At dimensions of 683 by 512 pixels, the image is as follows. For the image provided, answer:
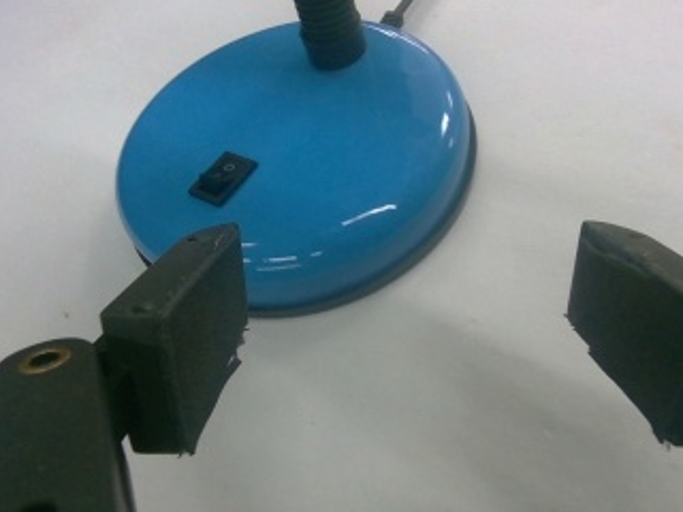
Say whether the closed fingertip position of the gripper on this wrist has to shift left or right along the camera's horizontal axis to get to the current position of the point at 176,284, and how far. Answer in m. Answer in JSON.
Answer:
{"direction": "left", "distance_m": 0.043}

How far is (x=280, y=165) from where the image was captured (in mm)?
165

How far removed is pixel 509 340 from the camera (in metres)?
0.137

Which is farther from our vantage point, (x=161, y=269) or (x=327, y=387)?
(x=327, y=387)

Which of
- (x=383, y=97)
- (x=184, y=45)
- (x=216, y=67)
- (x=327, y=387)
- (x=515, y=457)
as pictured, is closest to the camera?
(x=515, y=457)

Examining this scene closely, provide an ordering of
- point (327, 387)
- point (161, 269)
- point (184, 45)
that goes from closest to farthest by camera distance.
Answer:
point (161, 269), point (327, 387), point (184, 45)

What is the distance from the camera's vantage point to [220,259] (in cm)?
8.8

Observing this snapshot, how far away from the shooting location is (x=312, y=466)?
130 mm

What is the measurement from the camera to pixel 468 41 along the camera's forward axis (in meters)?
0.222

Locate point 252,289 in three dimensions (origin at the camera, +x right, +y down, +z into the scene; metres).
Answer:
(-0.028, 0.011, 0.151)

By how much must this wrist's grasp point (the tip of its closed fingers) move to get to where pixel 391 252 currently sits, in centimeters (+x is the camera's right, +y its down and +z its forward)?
(0.0, -0.7, 4.0)

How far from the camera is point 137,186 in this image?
176 millimetres

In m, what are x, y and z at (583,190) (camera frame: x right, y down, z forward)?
(0.088, -0.023, 0.161)

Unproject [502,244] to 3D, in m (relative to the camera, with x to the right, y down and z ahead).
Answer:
(0.056, -0.004, 0.156)

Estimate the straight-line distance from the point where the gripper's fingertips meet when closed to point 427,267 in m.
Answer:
0.048

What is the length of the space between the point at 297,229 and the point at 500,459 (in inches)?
3.52

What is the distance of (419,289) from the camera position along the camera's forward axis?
0.154 meters

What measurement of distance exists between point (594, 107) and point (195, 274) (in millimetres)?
176

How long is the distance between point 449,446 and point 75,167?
208mm

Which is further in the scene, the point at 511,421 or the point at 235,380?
the point at 235,380

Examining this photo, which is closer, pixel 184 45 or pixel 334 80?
pixel 334 80

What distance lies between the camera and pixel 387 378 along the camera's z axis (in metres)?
0.139

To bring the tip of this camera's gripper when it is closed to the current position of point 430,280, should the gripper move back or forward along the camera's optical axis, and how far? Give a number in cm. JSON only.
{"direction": "forward", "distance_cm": 4.3}

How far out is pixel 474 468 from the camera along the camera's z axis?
0.396 ft

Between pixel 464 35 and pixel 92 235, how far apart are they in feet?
0.638

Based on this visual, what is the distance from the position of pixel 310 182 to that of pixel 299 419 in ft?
0.249

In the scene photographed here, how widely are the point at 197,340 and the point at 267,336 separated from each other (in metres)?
0.080
